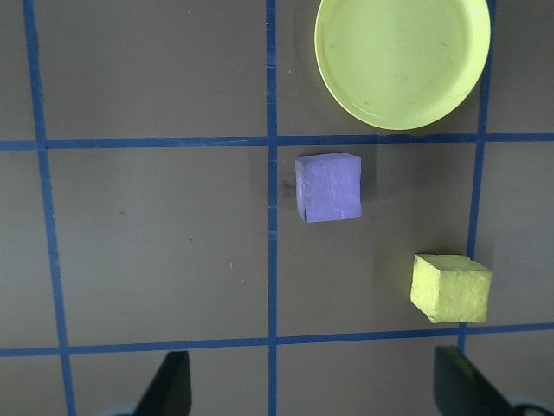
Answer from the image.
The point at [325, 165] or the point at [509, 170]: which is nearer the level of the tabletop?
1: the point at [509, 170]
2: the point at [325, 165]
1
